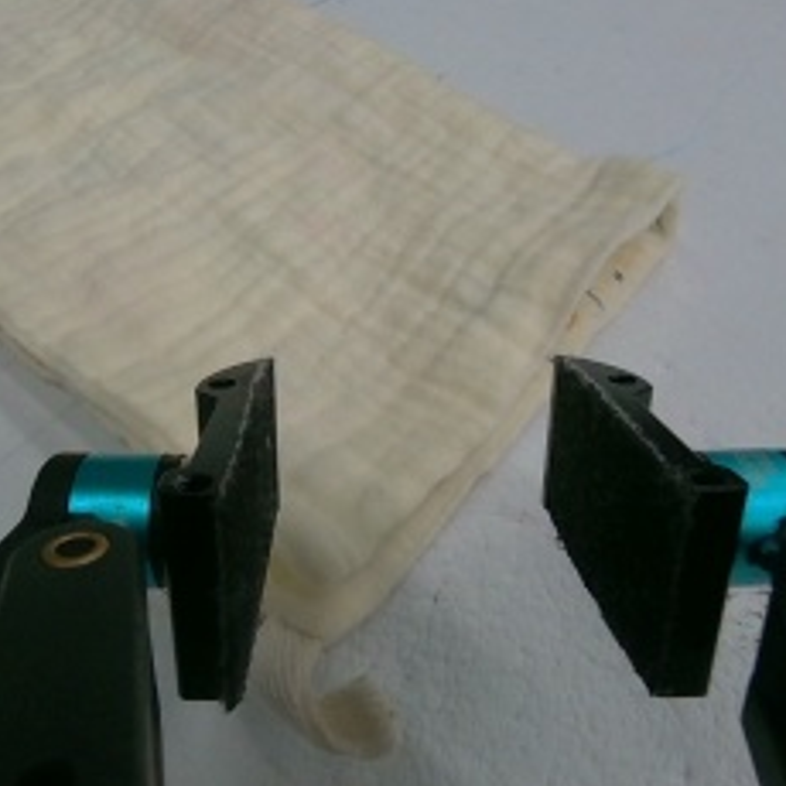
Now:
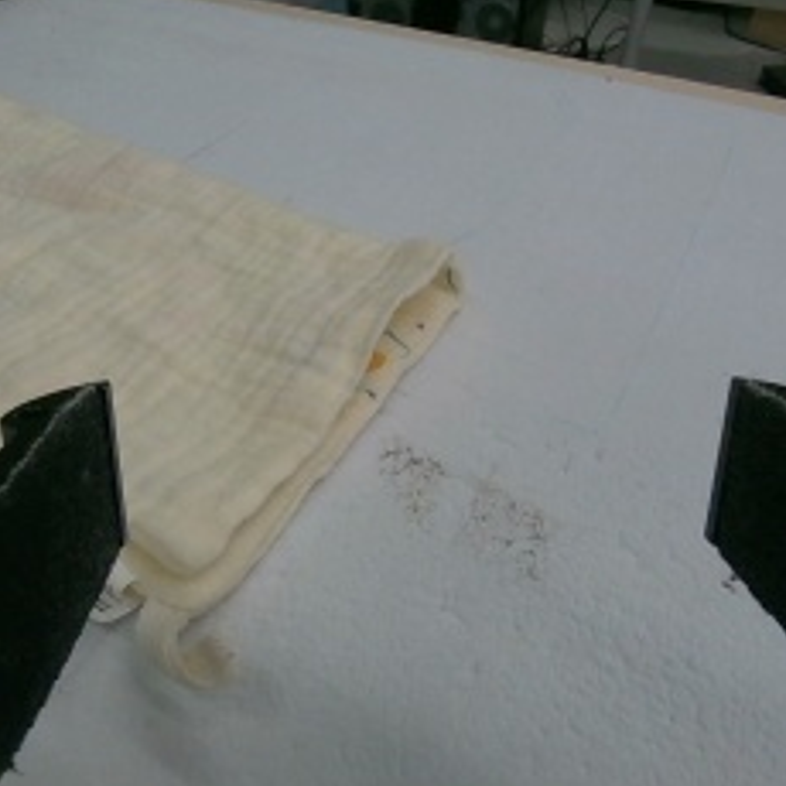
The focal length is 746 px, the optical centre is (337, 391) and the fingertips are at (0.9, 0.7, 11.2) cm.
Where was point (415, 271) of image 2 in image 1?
[631, 206]
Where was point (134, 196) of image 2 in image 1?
[264, 46]
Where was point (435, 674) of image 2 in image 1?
[633, 774]
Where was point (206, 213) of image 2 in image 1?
[353, 82]
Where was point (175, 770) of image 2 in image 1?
out of view
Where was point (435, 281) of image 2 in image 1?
[652, 222]
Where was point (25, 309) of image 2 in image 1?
[121, 182]
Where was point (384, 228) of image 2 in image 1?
[563, 124]
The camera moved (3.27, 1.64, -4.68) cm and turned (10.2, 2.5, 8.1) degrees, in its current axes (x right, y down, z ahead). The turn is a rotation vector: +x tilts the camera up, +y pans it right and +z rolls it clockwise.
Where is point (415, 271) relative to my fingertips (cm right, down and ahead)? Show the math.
Match in image 1: (631, 206)
Lens distortion: small
With the camera's turn undone = (631, 206) rotated by (-10.2, -2.5, -8.1) degrees = (567, 309)
Disparity in x = 567 - 415 = 152 px
Pixels from centre = 567 - 337 = 230 px
Depth = (focal length · move right - pixels from centre · move ahead) / disparity = (746 · 3.27 - 230 · (-4.68)) / 152 = (2439.42 - (-1076.4)) / 152 = 3515.82 / 152 = 23.1 cm
Right of the camera = (x - centre x) · depth / focal length = (415 - 337) · 23.1 / 746 = 2.4 cm
Down from the camera = (y - centre y) · depth / focal length = (271 - 391) · 23.1 / 746 = -3.7 cm
Offset = (right, down, depth) - fingertips = (2.4, -3.7, 23.1) - (0.9, 0.7, 11.2) = (1.5, -4.4, 11.9) cm
Between the fingers? no
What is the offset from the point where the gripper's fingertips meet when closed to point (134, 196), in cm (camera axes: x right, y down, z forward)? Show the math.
Match in image 1: (264, 46)
Lens distortion: small
With the camera's turn undone = (264, 46) rotated by (-10.2, -2.5, -8.1) degrees = (200, 209)
Disparity in x = 200 - 134 = 66 px
Pixels from centre = 200 - 337 = -137 px
Depth = (focal length · move right - pixels from centre · move ahead) / disparity = (746 · 3.27 - (-137) · (-4.68)) / 66 = (2439.42 - 641.16) / 66 = 1798.26 / 66 = 27.2 cm
Right of the camera = (x - centre x) · depth / focal length = (134 - 337) · 27.2 / 746 = -7.4 cm
Down from the camera = (y - centre y) · depth / focal length = (196 - 391) · 27.2 / 746 = -7.1 cm
Offset = (right, down, depth) - fingertips = (-7.4, -7.1, 27.2) - (0.9, 0.7, 11.2) = (-8.3, -7.8, 16.0) cm
Between the fingers? no
